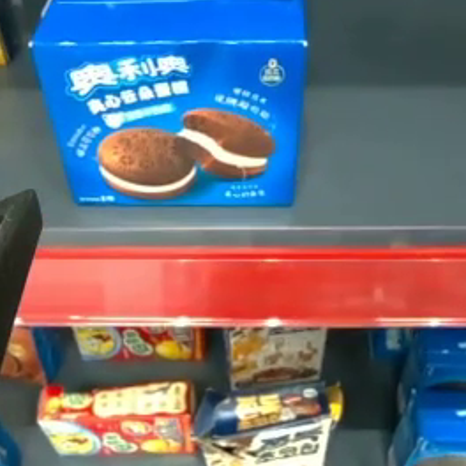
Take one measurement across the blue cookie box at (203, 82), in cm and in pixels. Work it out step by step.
Actual size ≈ 9.7 cm
Edges: (41, 82), (304, 82)
Apparent size = 304 − 41 = 263 px
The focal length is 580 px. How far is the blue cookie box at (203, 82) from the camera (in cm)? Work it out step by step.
Distance = focal length × actual size / apparent size = 580 × 9.7 / 263 = 21.4 cm
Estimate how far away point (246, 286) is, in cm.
25.3
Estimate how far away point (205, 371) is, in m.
0.65
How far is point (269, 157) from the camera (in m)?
0.23
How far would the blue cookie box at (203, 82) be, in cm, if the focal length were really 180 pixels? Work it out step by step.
Distance = focal length × actual size / apparent size = 180 × 9.7 / 263 = 6.6 cm
